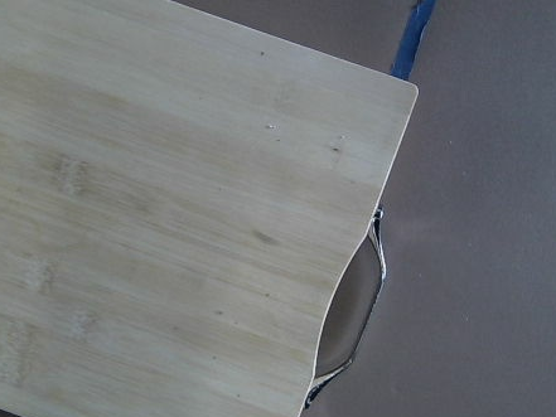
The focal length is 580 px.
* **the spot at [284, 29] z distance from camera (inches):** 12.4
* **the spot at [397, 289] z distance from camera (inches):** 12.6
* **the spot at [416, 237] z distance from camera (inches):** 12.5
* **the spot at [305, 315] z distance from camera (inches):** 12.2
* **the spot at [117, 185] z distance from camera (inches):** 12.2
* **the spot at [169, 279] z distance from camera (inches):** 12.2
